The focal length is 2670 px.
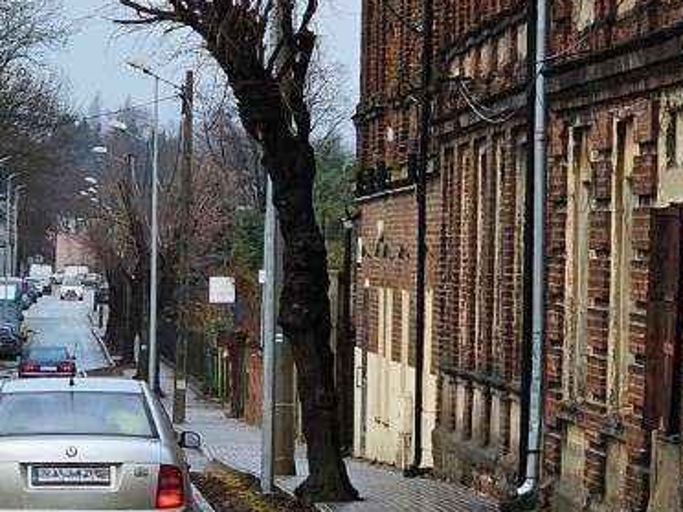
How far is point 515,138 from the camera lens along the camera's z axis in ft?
97.7

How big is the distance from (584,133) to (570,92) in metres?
0.42

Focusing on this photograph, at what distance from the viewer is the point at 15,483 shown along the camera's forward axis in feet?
59.3

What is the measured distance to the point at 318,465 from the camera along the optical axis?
2821 centimetres

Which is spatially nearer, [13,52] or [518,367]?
[518,367]

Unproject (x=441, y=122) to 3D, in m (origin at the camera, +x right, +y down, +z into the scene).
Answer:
(1.37, -1.83, 36.43)

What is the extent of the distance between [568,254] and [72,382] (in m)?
7.89

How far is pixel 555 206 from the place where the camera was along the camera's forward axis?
87.2ft

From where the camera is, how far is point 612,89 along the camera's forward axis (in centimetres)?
2343

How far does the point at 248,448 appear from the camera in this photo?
5426 cm

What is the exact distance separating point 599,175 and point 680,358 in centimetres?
406

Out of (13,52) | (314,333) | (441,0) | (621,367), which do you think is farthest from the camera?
(13,52)

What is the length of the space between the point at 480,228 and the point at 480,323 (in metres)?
1.17

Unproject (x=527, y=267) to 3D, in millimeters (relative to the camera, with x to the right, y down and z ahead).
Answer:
(1850, 109, 26496)

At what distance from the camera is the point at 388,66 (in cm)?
4372

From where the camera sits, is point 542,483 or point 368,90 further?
point 368,90

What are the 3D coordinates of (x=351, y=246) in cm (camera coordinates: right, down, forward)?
(19, -17, 5013)

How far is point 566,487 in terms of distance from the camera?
83.7 ft

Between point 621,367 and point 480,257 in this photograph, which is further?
point 480,257

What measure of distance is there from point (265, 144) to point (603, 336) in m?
5.20

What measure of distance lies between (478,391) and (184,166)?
139 ft

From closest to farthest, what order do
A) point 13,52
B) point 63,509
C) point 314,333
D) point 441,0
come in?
point 63,509
point 314,333
point 441,0
point 13,52

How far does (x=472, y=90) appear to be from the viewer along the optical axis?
32987mm
